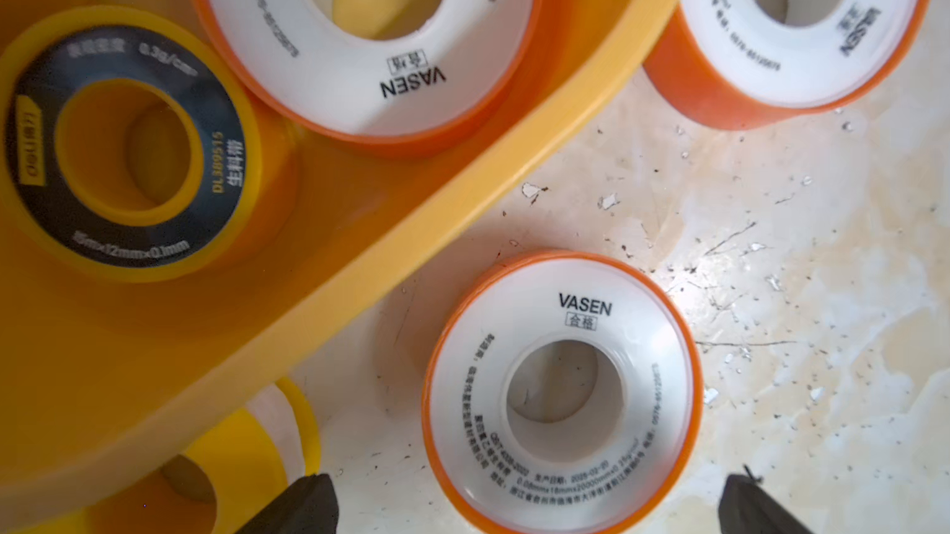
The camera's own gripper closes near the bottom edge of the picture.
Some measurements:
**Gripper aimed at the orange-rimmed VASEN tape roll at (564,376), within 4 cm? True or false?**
true

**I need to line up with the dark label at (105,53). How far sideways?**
Estimate: 8.4 cm left.

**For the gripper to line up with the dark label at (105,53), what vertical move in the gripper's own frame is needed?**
8.7 cm up in the tool frame.

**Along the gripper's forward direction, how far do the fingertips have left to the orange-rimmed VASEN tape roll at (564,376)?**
The orange-rimmed VASEN tape roll at (564,376) is 3.7 cm ahead.

